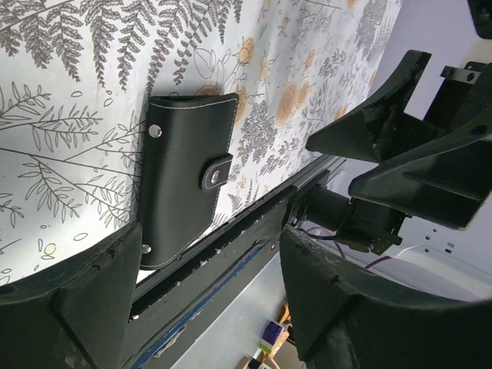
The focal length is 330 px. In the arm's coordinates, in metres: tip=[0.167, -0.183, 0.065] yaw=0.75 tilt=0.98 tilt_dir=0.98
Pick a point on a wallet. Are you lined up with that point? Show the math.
Wallet: at (190, 121)
Going straight down, the gripper lands at: (119, 184)
Error right in the image ~ 0.041 m
Error up in the image ~ 0.025 m
Image right, in the arm's axes = (cos(yaw), sin(yaw)) = (cos(0.75), sin(0.75)) = (0.732, 0.682)
Image up, in the arm's axes = (-sin(yaw), cos(yaw)) = (-0.682, 0.732)
Move = error right * image right + error up * image up = 0.041 * (0.732, 0.682) + 0.025 * (-0.682, 0.732) = (0.013, 0.046) m
Target = tip + move = (0.167, -0.183) + (0.013, 0.046) = (0.180, -0.137) m
Length of the move = sqrt(0.013**2 + 0.046**2) = 0.048 m
Lined up (within 0.02 m)? 0.048 >= 0.02, so no
